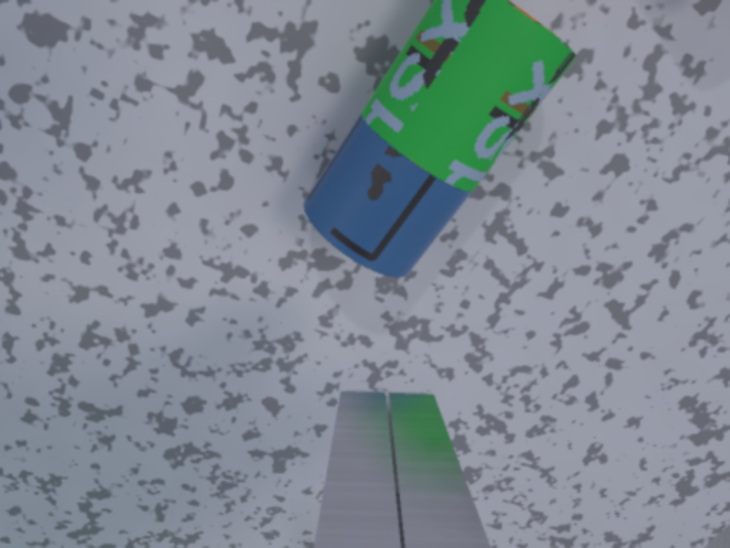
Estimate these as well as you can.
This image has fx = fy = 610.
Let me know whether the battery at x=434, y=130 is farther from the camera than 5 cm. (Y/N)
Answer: Y
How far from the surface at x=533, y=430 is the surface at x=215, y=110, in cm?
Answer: approximately 12 cm
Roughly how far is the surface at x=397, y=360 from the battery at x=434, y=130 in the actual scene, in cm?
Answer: approximately 7 cm
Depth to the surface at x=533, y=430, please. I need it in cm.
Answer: approximately 18 cm
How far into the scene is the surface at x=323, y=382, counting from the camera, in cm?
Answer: approximately 16 cm
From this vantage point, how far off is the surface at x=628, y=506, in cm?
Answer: approximately 20 cm
